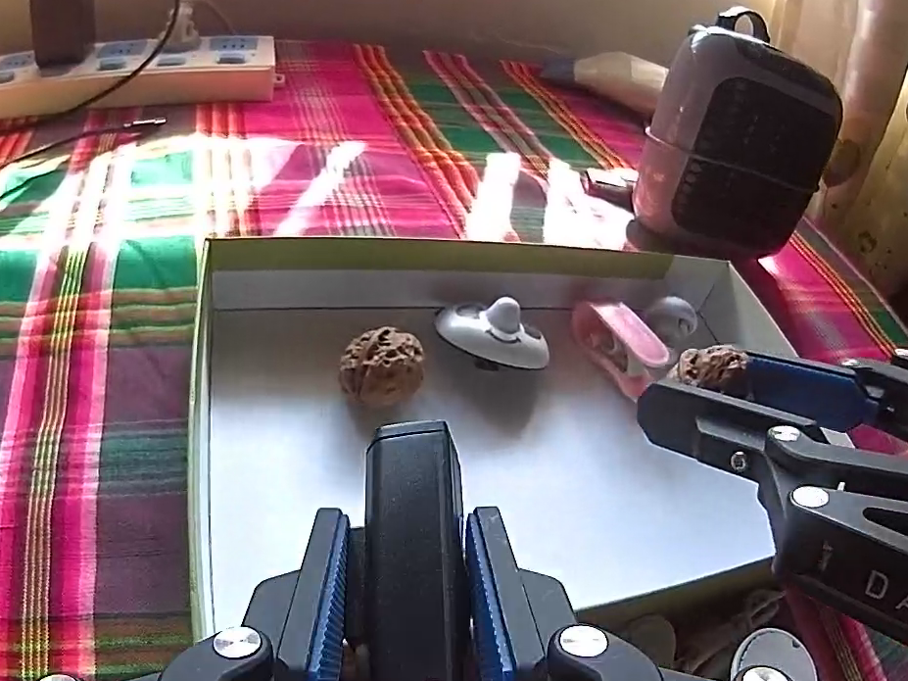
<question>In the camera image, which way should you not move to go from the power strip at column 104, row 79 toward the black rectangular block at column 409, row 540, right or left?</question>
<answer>left</answer>
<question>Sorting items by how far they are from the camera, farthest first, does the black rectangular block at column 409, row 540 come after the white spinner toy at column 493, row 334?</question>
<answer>yes</answer>
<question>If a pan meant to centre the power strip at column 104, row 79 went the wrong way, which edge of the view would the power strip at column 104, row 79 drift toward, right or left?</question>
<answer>left</answer>
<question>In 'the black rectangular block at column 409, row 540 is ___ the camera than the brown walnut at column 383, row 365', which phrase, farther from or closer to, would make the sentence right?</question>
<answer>closer to</answer>
